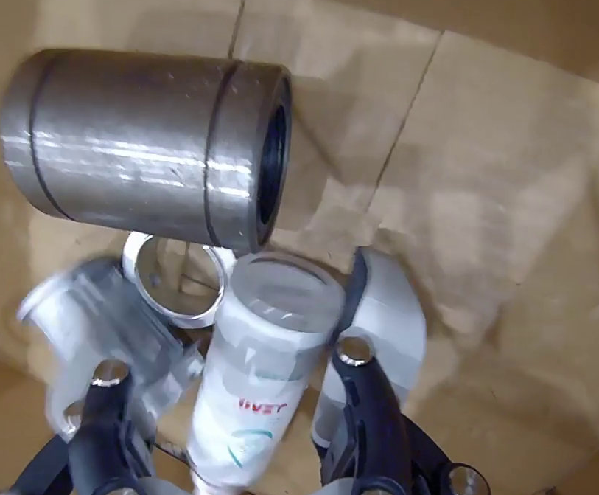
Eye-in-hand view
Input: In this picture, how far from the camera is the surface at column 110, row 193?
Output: 9.3 cm.
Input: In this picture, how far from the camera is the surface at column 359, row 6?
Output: 10.6 cm.
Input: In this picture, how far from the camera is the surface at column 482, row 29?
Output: 10.0 cm.
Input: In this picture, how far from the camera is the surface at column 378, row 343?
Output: 10.4 cm.
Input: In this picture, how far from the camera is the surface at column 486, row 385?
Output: 13.5 cm.
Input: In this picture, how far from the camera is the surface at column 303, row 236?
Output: 13.2 cm.
